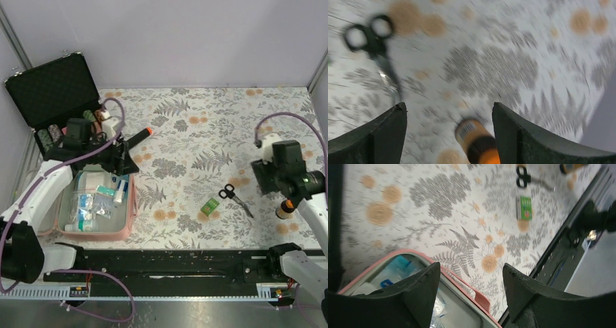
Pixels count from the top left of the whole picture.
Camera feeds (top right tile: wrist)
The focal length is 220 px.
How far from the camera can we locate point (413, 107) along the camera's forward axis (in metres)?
0.30

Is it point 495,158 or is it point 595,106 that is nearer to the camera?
point 495,158

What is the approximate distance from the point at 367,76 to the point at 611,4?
402 mm

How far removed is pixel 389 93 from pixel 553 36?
26.5cm

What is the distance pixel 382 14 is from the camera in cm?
25.8

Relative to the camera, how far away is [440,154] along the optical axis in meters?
0.33

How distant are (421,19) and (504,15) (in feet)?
0.40

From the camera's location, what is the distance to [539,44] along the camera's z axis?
347 mm

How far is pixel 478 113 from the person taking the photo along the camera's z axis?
33.5cm

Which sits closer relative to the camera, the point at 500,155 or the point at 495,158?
the point at 500,155

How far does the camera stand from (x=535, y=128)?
9.9cm

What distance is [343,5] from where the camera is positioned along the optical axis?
24.1 centimetres

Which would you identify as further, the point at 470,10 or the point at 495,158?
the point at 470,10

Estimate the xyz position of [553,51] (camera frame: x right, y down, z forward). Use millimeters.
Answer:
(129, -49, 359)

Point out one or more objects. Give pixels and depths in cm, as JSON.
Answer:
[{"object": "scissors", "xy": [377, 49], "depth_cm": 26.2}, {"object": "bottle", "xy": [477, 145], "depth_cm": 26.6}]

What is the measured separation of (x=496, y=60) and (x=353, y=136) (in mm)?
264

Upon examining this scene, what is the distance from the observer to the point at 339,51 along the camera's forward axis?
9.83 inches

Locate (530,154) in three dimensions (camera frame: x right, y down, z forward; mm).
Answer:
(21, 26, 80)
